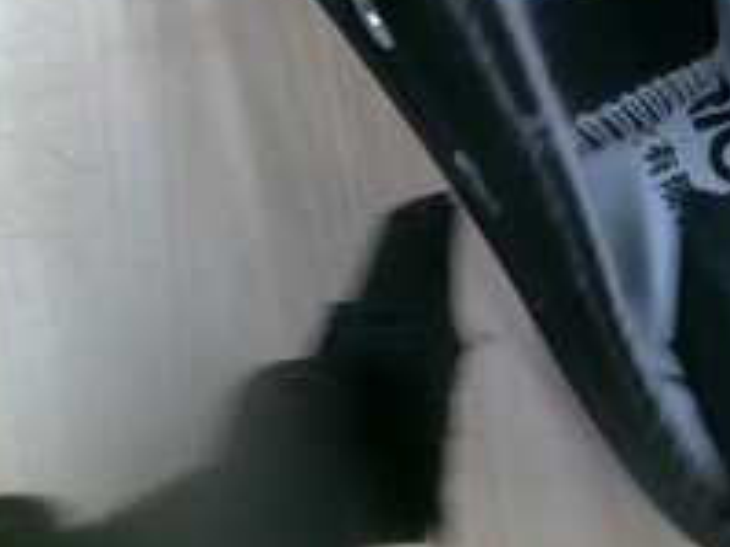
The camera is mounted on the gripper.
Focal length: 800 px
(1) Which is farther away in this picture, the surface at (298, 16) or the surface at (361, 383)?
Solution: The more distant is the surface at (298, 16).
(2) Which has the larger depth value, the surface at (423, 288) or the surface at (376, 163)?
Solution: The surface at (376, 163).
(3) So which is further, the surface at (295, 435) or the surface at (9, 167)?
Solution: That's the surface at (9, 167).
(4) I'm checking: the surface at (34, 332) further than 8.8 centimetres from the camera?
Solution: yes
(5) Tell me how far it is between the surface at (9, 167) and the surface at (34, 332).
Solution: Approximately 2.9 centimetres.
